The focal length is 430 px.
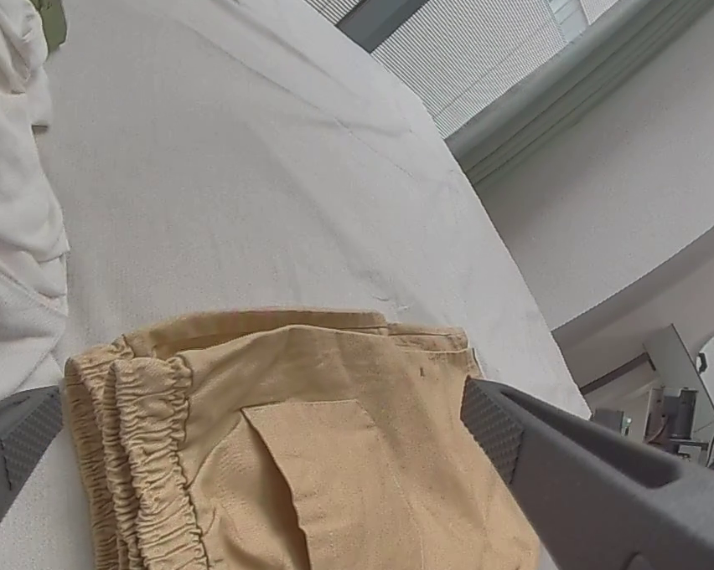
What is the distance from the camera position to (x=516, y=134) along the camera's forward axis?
1885 mm

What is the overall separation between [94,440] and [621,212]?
7.017 ft

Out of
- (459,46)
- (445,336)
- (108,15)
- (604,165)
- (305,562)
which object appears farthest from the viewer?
(604,165)

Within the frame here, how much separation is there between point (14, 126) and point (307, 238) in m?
0.28

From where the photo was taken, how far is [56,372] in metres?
0.17

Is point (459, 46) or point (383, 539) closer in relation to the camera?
point (383, 539)

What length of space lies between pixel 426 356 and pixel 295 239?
7.26 inches

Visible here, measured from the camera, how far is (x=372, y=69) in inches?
45.45

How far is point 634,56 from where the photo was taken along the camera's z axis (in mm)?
1677

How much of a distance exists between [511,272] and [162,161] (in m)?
1.02

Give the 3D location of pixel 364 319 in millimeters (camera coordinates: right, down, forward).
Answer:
(7, 28, 369)

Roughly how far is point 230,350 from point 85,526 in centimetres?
10.3

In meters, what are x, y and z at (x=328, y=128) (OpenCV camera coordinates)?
(-0.035, -0.221, 0.593)

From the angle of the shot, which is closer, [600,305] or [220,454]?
[220,454]

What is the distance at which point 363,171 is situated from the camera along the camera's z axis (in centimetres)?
61.7

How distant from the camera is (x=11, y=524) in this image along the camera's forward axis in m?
0.13

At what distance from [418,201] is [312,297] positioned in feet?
1.48

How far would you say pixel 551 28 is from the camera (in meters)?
1.53

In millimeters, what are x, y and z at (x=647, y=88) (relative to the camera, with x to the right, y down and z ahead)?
(1395, -806, 1752)

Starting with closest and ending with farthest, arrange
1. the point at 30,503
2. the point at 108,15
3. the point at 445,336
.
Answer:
the point at 30,503 < the point at 108,15 < the point at 445,336

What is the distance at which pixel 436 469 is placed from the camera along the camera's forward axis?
1.189ft

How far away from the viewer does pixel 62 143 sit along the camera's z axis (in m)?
0.22

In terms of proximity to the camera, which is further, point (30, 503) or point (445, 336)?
point (445, 336)
